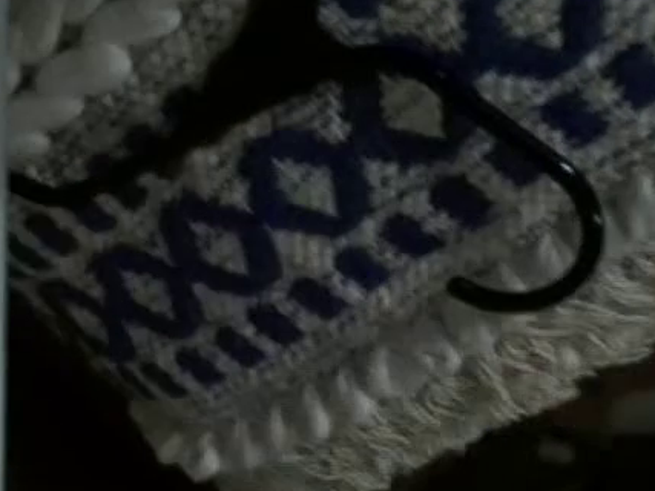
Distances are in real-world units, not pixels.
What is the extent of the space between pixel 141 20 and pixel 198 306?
0.104 metres

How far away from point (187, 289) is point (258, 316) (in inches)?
0.94

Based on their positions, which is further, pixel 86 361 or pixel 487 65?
pixel 86 361

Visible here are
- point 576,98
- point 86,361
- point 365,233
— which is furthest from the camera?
point 86,361

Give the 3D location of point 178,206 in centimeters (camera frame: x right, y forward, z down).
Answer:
(-4.3, 35.5, -1.2)

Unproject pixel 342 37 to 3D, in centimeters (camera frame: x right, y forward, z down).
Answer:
(0.5, 30.3, -5.5)

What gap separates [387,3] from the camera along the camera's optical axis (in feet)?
0.967

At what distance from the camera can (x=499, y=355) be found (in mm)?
369

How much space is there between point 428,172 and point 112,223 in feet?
0.355

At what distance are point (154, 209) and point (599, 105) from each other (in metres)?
0.143

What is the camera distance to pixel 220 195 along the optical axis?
34.7cm

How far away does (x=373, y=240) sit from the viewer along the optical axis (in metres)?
0.339

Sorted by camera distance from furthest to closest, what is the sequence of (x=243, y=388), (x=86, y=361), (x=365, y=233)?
(x=86, y=361) > (x=243, y=388) > (x=365, y=233)

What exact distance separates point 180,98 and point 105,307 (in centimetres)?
10.0

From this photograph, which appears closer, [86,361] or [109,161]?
[109,161]

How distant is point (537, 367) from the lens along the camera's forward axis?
1.232 ft

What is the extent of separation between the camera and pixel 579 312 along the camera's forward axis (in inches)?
13.82

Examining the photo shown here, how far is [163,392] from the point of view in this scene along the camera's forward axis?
417mm

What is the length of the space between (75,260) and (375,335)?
10.0 centimetres

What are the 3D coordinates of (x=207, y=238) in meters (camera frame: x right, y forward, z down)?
(-0.035, 0.359, -0.002)

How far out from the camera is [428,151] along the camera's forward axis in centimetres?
31.3

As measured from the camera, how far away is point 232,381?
39.9 cm
